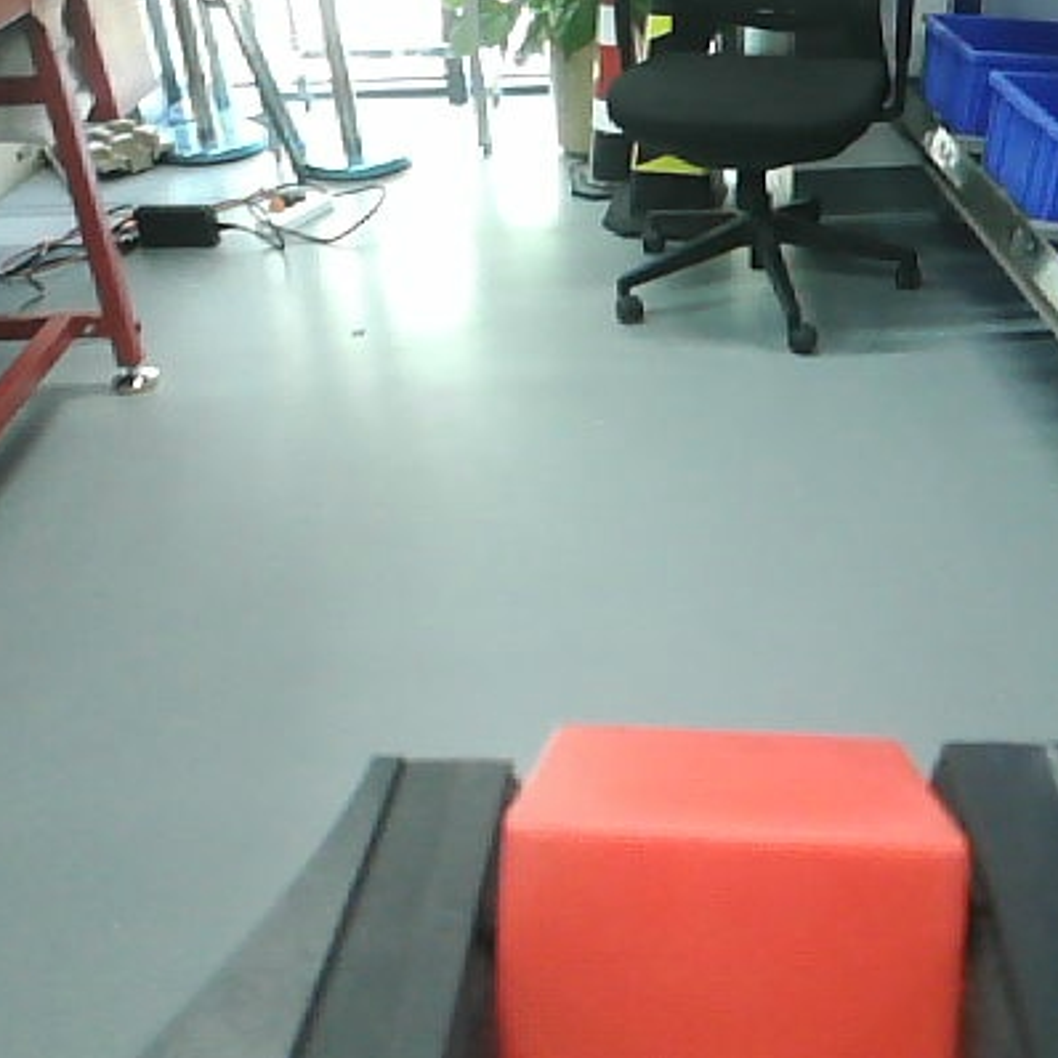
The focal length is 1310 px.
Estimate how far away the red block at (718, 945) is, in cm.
9.1
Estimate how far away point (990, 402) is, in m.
2.301
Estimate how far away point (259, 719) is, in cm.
162.6
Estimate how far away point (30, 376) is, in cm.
217.8
